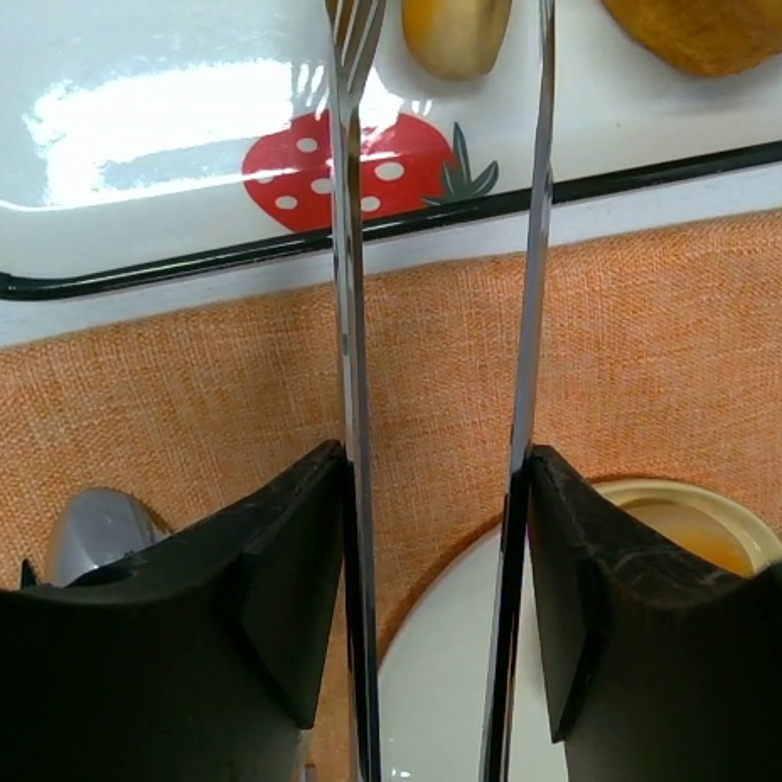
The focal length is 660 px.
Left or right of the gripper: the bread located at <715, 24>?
right
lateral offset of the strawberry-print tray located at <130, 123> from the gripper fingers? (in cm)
left 9.2 cm
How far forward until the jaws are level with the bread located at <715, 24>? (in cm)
13.2 cm
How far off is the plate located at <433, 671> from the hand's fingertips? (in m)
0.143 m
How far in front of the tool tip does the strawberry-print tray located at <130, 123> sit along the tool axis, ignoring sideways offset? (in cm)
9.8 cm
